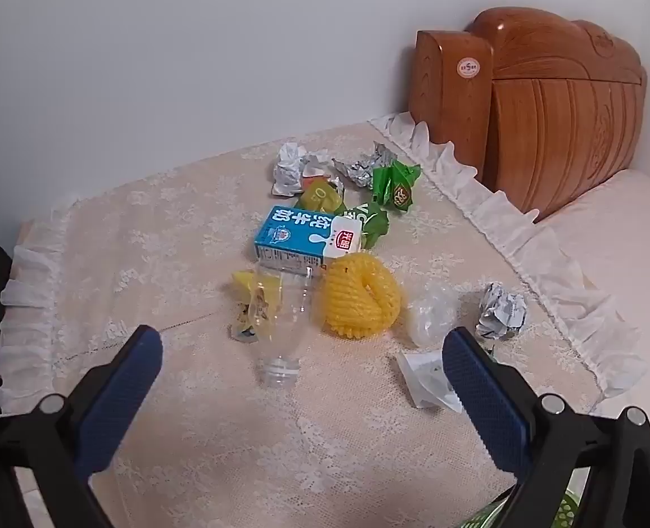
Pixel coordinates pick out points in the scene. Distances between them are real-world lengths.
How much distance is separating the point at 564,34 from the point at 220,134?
81.6 centimetres

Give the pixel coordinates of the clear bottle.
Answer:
[280, 323]

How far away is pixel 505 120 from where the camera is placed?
1.875ft

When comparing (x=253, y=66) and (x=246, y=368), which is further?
(x=253, y=66)

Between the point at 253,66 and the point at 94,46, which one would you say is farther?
the point at 253,66

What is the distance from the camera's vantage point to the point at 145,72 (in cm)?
38.5

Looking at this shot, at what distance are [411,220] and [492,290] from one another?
6.42 inches

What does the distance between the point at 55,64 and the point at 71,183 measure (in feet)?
0.655

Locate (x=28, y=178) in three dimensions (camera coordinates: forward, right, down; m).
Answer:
(0.389, -0.471, -0.128)

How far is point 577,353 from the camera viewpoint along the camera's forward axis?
0.993 feet

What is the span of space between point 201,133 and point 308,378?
40.5cm

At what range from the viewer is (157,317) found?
342 mm

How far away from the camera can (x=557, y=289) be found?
1.151 ft

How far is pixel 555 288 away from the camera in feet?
1.160

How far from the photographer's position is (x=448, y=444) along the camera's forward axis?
26.1 cm

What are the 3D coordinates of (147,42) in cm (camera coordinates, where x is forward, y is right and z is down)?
(35.5, -24.0, -30.0)

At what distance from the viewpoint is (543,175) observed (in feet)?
2.329

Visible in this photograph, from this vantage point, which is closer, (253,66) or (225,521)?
(225,521)
